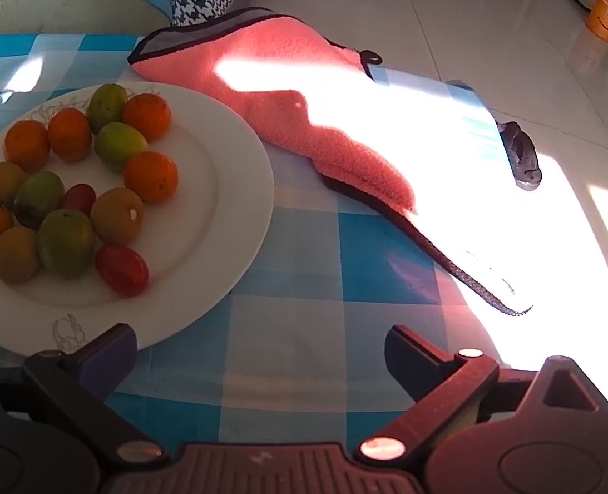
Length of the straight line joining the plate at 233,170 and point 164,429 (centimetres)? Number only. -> 14.3
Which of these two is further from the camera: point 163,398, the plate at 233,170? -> plate at 233,170
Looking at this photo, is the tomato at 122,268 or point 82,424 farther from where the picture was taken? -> tomato at 122,268
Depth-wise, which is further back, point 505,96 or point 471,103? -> point 505,96
